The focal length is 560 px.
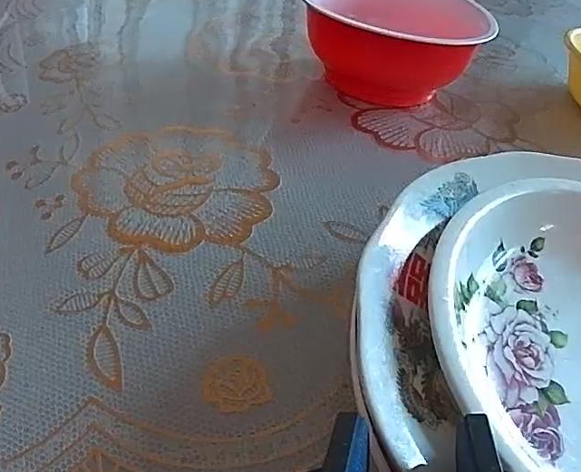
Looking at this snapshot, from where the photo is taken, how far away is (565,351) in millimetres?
166

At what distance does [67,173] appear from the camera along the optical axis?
241mm

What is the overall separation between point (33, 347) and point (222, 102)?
16.6cm

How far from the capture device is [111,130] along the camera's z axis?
267mm

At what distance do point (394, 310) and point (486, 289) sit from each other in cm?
4.4

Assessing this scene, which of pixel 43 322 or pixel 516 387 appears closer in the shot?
pixel 516 387

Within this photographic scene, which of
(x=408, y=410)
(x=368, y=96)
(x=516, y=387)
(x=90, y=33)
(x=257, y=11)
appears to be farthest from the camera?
(x=257, y=11)

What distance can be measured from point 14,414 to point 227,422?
71 mm

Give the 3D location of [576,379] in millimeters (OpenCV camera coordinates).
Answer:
(92, 46, 159)

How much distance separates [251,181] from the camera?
0.246 m

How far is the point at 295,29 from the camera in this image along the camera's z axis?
0.371 m

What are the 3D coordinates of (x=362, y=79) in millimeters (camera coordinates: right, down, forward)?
(36, -84, 288)

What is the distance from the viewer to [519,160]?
0.203m

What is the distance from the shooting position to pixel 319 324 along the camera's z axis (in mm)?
193

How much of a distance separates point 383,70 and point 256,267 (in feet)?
0.431

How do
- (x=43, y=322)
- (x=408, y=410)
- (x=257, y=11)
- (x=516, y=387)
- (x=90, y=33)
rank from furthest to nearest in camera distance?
1. (x=257, y=11)
2. (x=90, y=33)
3. (x=43, y=322)
4. (x=516, y=387)
5. (x=408, y=410)

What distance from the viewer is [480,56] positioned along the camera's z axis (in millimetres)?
376

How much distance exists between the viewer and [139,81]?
0.304 meters

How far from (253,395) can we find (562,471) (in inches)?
3.81

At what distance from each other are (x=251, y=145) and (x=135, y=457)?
158 millimetres

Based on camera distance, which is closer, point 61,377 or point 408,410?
point 408,410

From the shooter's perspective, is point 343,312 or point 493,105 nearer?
point 343,312

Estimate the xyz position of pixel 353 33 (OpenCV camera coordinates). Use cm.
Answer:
(2.8, -10.1, 26.2)
